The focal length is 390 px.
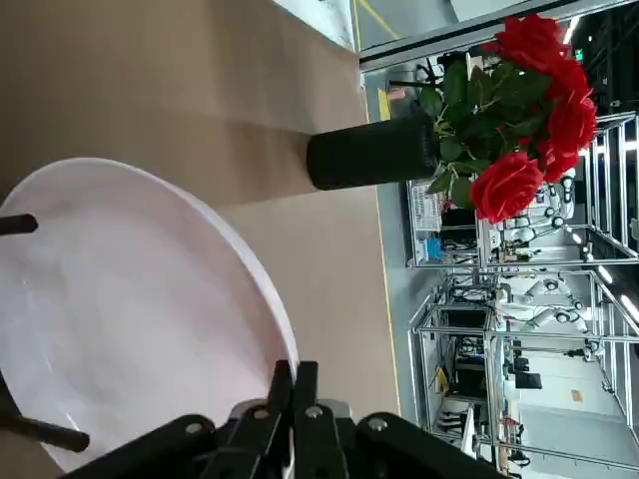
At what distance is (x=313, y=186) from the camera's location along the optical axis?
0.63 meters

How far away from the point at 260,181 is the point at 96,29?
9.36 inches

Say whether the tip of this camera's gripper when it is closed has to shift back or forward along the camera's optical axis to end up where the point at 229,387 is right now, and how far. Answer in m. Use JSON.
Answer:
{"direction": "forward", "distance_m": 0.027}

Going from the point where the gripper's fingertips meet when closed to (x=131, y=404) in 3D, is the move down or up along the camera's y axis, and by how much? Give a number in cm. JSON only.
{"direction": "down", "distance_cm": 3.2}

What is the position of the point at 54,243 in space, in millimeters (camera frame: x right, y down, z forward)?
(-128, 1, 184)

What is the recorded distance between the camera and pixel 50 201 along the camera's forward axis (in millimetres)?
168

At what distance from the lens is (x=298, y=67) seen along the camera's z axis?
608 millimetres

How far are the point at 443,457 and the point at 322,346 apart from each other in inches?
21.94

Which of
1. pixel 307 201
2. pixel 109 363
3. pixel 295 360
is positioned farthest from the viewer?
pixel 307 201

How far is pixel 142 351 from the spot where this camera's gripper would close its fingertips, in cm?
9.2

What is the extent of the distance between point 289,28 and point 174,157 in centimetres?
33.5

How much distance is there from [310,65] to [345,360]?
0.52 metres

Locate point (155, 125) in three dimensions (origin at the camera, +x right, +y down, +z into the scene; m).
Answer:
(-0.156, -0.109, 0.361)

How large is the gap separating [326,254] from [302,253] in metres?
0.09

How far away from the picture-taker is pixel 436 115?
1.793 ft

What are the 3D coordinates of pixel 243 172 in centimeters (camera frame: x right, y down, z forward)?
(-9.5, -8.5, 47.4)

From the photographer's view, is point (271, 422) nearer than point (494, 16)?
Yes

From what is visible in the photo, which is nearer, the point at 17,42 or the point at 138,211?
the point at 138,211

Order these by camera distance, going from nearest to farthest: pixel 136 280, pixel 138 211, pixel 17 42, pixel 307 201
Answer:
pixel 138 211 → pixel 136 280 → pixel 17 42 → pixel 307 201

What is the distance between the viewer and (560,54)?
453 millimetres

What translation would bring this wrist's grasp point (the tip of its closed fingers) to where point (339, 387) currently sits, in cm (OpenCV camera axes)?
(4.2, 20.3, 52.2)

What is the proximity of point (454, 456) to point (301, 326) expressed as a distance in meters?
0.49

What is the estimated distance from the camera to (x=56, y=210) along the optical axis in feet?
0.56

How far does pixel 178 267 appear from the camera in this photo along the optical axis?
17.2 centimetres

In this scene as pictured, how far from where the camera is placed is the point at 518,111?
506 mm

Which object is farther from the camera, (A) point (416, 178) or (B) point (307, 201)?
(B) point (307, 201)

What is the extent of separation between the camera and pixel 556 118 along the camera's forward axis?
463 mm
